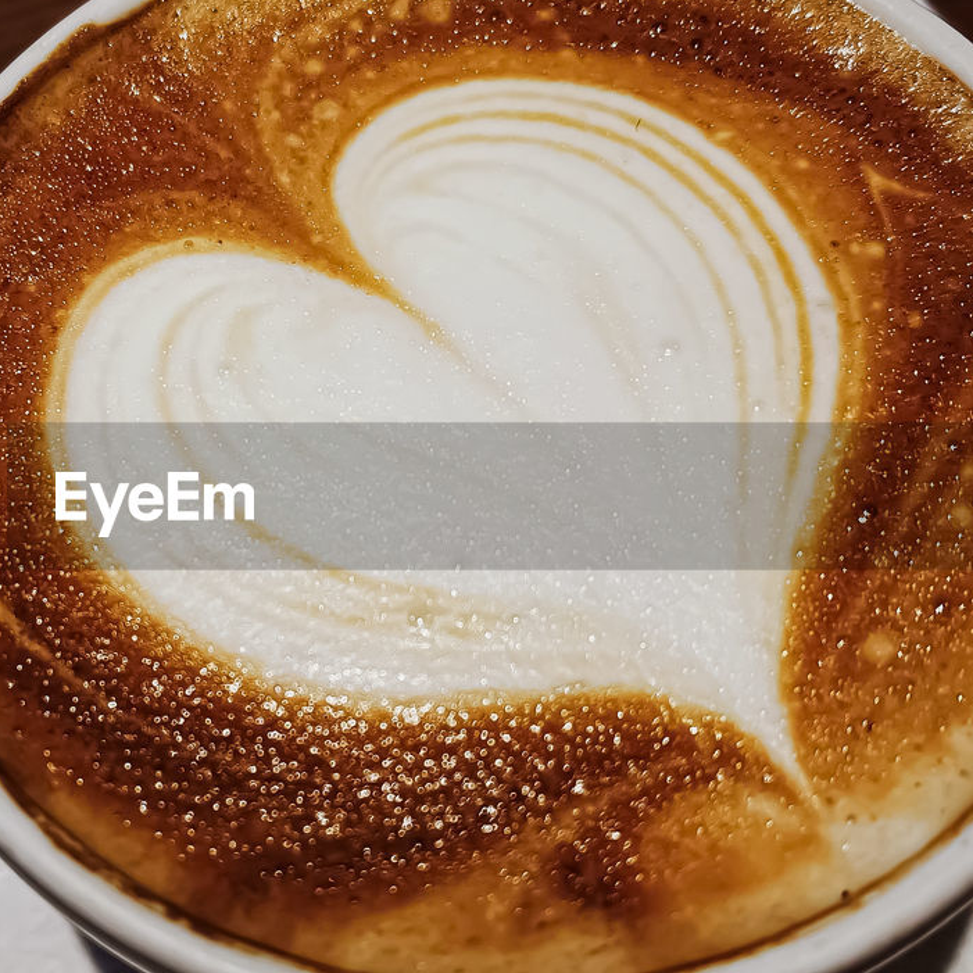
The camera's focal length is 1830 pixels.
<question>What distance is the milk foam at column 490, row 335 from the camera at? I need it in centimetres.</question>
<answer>13.9 cm</answer>
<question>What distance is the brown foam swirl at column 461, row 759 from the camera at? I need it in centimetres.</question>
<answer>12.5 cm</answer>
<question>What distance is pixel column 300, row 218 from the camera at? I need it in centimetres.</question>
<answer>14.5 cm</answer>
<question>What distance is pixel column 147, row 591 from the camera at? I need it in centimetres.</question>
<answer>13.1 cm</answer>
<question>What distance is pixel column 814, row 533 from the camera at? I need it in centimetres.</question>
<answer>12.9 cm</answer>
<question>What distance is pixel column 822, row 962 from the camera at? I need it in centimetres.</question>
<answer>11.7 cm</answer>
